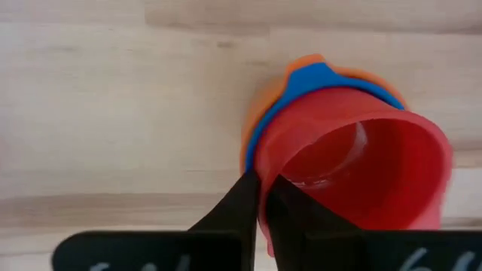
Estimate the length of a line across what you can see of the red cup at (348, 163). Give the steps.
Real size ~ 7.9 cm
Edge pixels: (260, 178), (449, 147)
Size in the image = sqrt((449 - 260)**2 + (178 - 147)**2) = 192 px
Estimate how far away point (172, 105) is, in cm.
15.3
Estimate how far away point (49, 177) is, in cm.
16.5
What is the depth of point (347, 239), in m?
0.04
